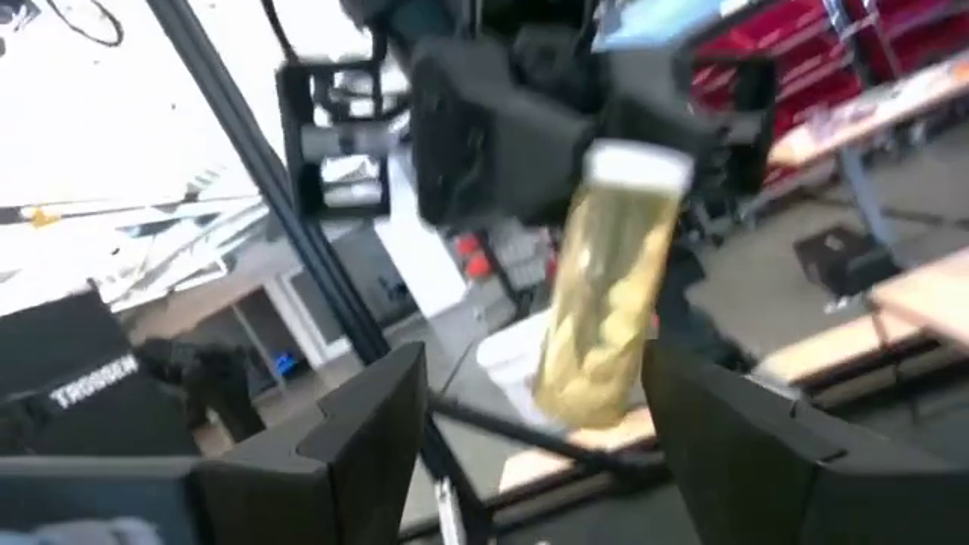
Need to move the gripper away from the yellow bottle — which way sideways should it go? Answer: Left.
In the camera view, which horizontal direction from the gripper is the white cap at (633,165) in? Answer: Right.
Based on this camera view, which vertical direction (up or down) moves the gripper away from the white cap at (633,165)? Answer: Down.
